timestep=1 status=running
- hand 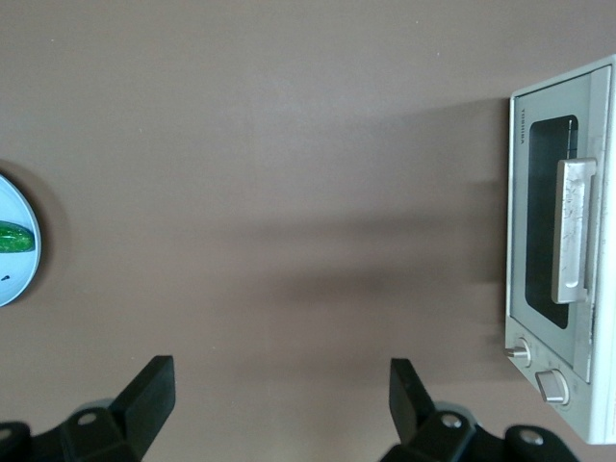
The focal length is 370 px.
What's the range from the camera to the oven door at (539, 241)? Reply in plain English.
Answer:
Approximately 17 inches.
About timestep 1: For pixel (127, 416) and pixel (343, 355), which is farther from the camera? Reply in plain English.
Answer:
Pixel (343, 355) is further.
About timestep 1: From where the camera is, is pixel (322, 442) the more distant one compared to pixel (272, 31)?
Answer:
Yes.
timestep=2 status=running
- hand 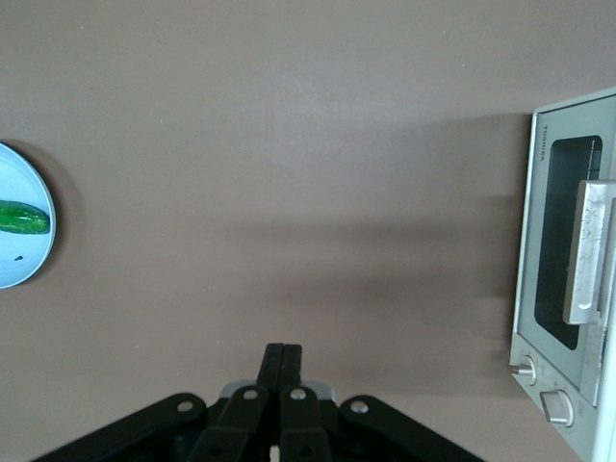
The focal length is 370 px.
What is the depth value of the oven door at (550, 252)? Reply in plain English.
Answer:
Depth: 17 inches.
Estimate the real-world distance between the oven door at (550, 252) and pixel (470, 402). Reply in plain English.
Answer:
Straight line: 11 inches.
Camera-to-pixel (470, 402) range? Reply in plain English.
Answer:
Roughly 22 inches from the viewpoint.
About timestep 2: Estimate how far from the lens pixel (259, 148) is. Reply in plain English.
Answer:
About 21 inches from the camera.
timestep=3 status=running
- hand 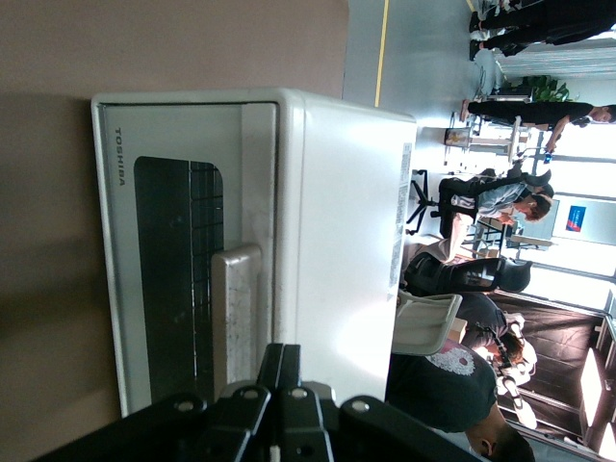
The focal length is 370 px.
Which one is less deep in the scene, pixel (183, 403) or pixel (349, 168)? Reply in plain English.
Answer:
Looks like pixel (183, 403).
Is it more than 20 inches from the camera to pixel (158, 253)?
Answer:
No.
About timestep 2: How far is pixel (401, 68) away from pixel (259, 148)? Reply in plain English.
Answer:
Just about 9 inches.
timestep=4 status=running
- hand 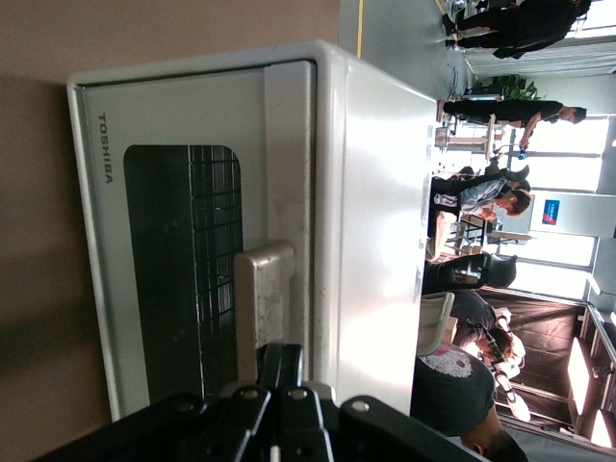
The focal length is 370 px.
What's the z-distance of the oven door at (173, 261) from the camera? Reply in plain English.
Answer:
Close to 9 inches.
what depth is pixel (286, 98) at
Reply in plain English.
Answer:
Approximately 6 inches.
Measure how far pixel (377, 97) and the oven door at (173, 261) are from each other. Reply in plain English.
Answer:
Estimated: 6 inches.
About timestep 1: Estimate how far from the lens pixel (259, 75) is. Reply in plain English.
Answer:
Its depth is about 20 inches.
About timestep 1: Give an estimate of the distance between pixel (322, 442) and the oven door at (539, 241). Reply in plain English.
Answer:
It's about 18 inches.
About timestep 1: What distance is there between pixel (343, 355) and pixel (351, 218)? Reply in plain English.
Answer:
Straight line: 8 inches.
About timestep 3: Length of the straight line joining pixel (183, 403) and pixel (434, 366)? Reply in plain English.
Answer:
Estimated: 62 inches.
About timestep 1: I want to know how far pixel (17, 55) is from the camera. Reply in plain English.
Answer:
Around 20 inches.
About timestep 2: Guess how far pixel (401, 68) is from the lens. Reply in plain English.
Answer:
It's 19 inches away.
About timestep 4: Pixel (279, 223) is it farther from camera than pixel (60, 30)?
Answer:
No.
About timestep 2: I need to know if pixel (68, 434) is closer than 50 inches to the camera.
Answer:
Yes.
